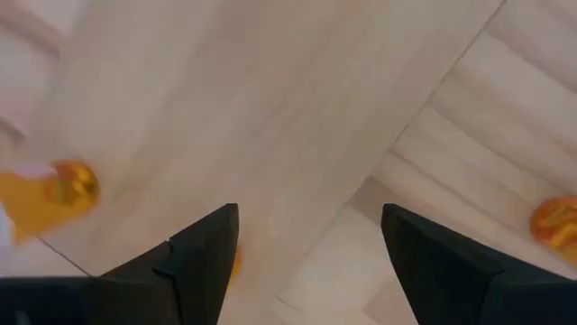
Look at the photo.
**Question:** How far should the end effector advance along its axis to be level with the orange bottle seen at <49, 192>, in millimeters?
**Answer:** ~49 millimeters

**Question:** In this wrist-cam shot, is the orange bottle seen at <49, 192> on the left or the right side of the fingers?
**Answer:** Left

